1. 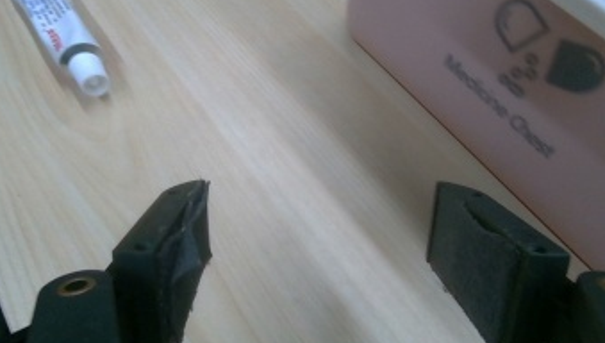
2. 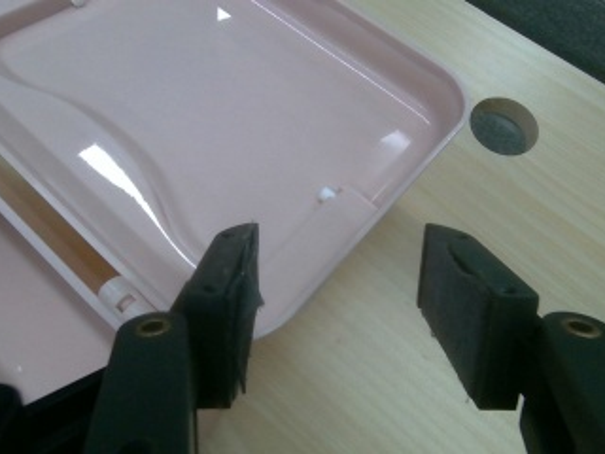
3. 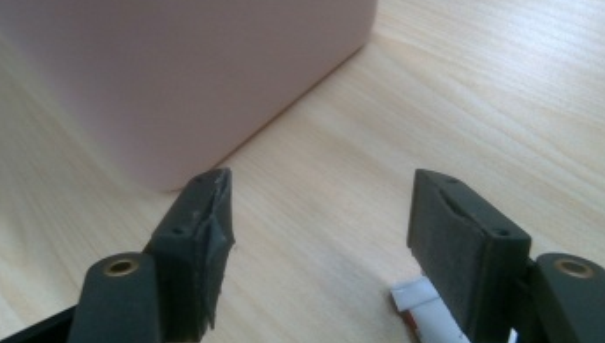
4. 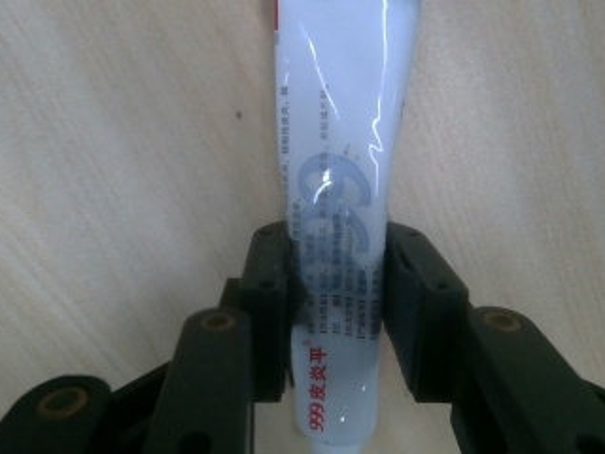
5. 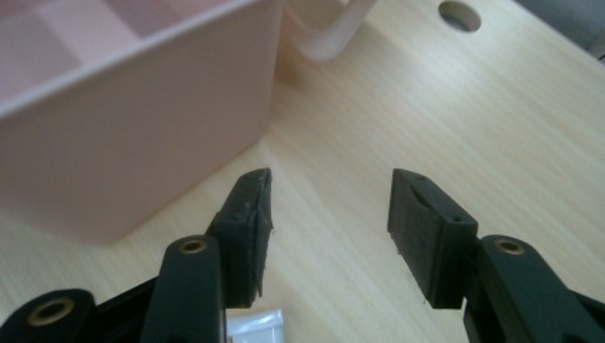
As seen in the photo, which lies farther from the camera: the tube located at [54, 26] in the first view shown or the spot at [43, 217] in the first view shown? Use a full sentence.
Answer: From the camera's viewpoint, the farther of the tube located at [54, 26] in the first view shown and the spot at [43, 217] in the first view shown is the tube located at [54, 26] in the first view shown.
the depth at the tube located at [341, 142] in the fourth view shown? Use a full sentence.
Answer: The distance from the camera to the tube located at [341, 142] in the fourth view shown is 3.2 inches.
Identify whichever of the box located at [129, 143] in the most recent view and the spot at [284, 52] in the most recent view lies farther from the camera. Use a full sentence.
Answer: Between the box located at [129, 143] in the most recent view and the spot at [284, 52] in the most recent view, the more distant from the lens is the spot at [284, 52] in the most recent view.
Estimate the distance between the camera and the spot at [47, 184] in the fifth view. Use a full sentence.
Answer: Relative to the camera, the spot at [47, 184] in the fifth view sits at a depth of 4.8 inches.
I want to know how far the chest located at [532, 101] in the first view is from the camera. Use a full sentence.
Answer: The z-distance from the camera to the chest located at [532, 101] in the first view is 5.9 inches.
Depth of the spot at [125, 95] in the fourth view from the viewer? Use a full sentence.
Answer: Measured from the camera, the spot at [125, 95] in the fourth view is 4.0 inches away.
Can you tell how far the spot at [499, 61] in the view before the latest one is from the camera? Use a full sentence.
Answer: Along the camera's viewing axis, the spot at [499, 61] in the view before the latest one is 4.0 inches out.
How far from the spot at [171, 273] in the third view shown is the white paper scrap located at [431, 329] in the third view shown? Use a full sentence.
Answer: The distance of the white paper scrap located at [431, 329] in the third view shown from the spot at [171, 273] in the third view shown is about 3.5 inches.
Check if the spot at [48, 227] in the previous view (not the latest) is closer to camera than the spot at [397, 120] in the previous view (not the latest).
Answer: No
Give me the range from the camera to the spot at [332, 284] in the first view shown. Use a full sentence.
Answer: The distance between the lens and the spot at [332, 284] in the first view shown is 6.1 inches.
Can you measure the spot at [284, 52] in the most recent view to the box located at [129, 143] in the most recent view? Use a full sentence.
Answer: The box located at [129, 143] in the most recent view lies at a distance from the spot at [284, 52] in the most recent view of about 7.1 inches.
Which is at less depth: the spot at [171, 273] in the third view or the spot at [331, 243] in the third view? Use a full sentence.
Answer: For the spot at [171, 273] in the third view versus the spot at [331, 243] in the third view, closer to the camera is the spot at [171, 273] in the third view.
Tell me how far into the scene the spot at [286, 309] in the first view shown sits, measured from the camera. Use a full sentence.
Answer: The spot at [286, 309] in the first view shown appears at a camera distance of 5.8 inches.
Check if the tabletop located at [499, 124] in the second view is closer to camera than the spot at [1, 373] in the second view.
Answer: No
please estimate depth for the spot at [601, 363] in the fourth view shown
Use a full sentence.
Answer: The spot at [601, 363] in the fourth view shown has a depth from the camera of 5.3 inches.
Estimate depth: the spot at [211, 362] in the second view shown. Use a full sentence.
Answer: From where the picture was taken, the spot at [211, 362] in the second view shown is about 2.8 inches away.
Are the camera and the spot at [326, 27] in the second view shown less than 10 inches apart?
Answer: Yes
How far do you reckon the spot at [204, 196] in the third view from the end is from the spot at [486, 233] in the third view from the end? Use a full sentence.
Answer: The spot at [204, 196] in the third view from the end and the spot at [486, 233] in the third view from the end sit about 2.2 inches from each other.
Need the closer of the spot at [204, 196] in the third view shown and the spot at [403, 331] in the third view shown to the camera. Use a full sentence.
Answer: The nearer to the camera, of the spot at [204, 196] in the third view shown and the spot at [403, 331] in the third view shown, is the spot at [204, 196] in the third view shown.
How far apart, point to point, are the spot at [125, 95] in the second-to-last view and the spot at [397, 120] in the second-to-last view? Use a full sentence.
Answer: The segment joining the spot at [125, 95] in the second-to-last view and the spot at [397, 120] in the second-to-last view has a length of 2.7 inches.
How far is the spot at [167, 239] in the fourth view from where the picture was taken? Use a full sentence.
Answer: The spot at [167, 239] in the fourth view has a depth from the camera of 4.5 inches.
